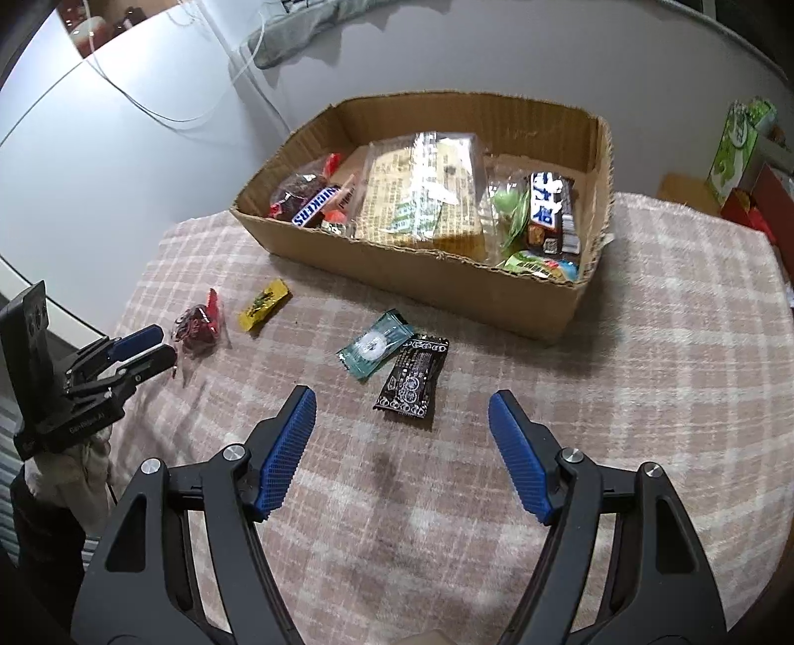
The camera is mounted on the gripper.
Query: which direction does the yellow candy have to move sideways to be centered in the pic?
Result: right
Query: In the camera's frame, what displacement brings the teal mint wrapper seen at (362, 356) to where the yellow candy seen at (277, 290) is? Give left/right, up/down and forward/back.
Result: left by 0.075 meters; up by 0.045 meters; forward by 0.047 meters
